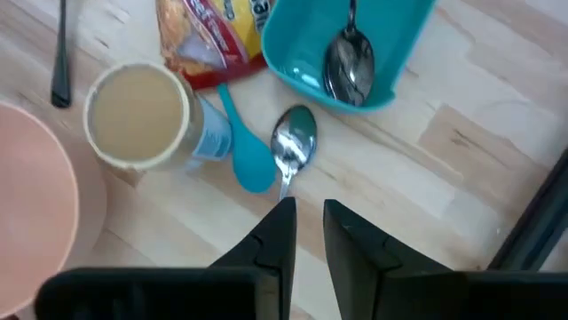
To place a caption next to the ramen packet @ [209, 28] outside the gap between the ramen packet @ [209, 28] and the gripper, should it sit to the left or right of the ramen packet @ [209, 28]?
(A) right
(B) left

B

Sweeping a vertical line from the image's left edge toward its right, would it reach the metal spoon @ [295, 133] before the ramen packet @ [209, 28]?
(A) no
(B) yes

A

